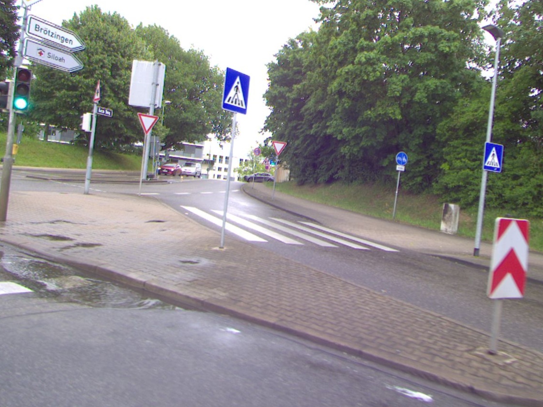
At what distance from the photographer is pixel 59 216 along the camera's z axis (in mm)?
11581

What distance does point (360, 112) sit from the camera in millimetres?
25993

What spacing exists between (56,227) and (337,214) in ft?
45.2

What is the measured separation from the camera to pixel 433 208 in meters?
23.2

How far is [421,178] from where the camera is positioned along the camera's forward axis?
80.3ft

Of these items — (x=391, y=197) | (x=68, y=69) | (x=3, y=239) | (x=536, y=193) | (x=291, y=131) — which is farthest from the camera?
(x=291, y=131)

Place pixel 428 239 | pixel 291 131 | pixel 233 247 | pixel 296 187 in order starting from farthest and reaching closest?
pixel 296 187 > pixel 291 131 > pixel 428 239 > pixel 233 247

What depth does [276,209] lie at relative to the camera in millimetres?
22308

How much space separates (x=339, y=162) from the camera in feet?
110

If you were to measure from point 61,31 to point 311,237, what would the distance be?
310 inches

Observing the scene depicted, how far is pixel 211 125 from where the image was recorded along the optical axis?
222ft

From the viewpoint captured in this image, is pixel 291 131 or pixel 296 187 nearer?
pixel 291 131

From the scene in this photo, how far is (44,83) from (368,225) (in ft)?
120

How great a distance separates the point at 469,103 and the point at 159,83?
68.5 ft

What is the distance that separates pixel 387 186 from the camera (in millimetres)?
28631

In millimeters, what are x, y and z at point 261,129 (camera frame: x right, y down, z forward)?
(-982, -7752, 51861)

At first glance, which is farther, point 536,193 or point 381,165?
point 381,165

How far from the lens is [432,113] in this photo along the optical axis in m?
22.8

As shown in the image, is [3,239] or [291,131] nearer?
[3,239]

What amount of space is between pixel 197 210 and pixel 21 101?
7.95m

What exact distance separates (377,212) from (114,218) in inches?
658

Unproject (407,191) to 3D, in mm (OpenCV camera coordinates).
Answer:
(7709, -639, 26349)

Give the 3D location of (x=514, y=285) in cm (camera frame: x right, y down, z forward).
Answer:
(236, 77, 452)
